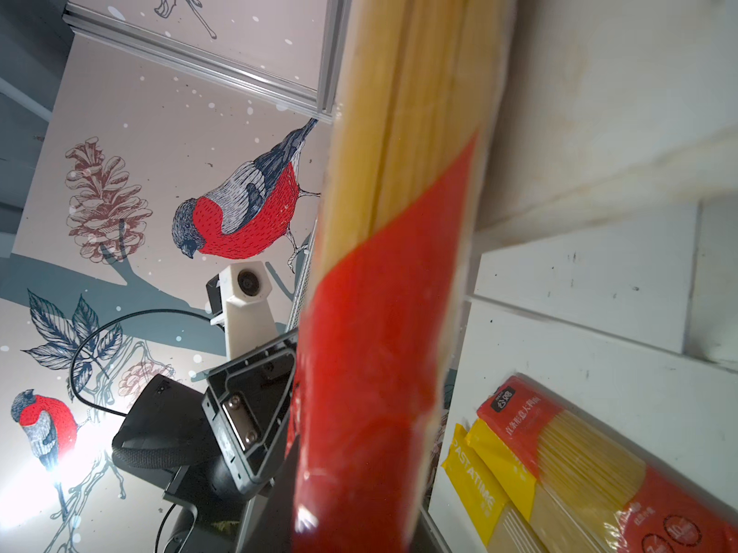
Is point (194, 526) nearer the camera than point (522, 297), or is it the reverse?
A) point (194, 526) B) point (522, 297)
A

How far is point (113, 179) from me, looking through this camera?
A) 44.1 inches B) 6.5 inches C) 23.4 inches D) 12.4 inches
C

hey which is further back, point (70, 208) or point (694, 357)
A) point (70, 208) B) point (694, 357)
A

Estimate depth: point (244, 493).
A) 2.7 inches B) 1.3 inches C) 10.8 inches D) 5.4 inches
A

